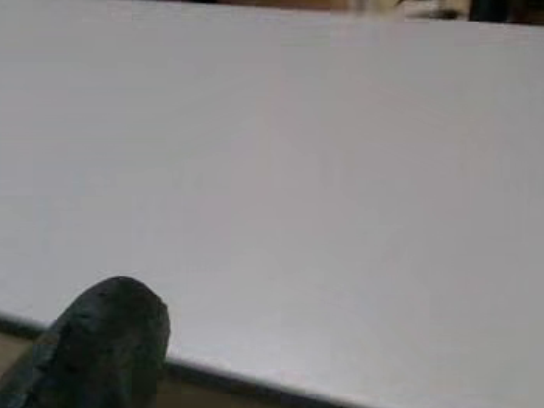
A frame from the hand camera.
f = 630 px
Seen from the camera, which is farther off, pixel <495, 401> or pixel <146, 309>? Pixel <495, 401>.
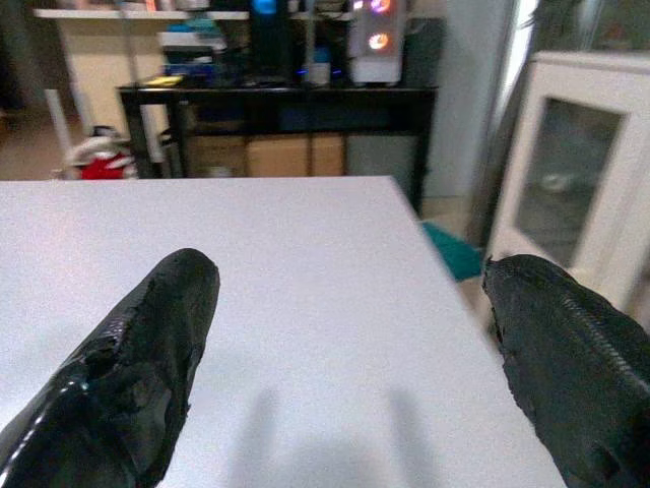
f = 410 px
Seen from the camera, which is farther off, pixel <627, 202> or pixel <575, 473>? Pixel <627, 202>.
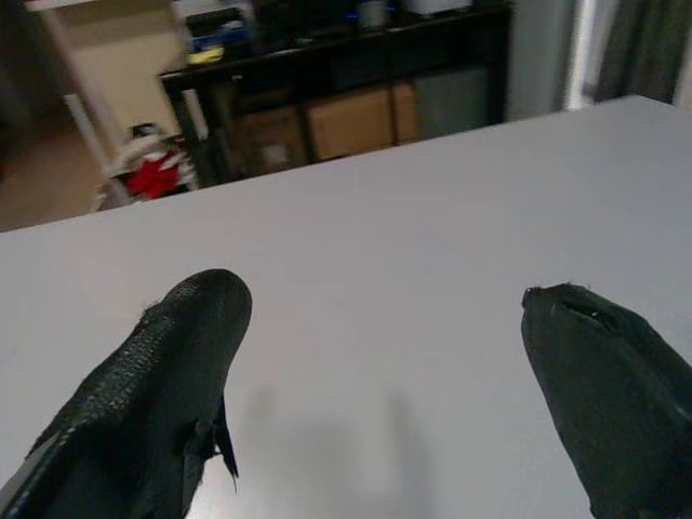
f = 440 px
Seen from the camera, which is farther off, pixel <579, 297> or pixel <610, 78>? Pixel <610, 78>.
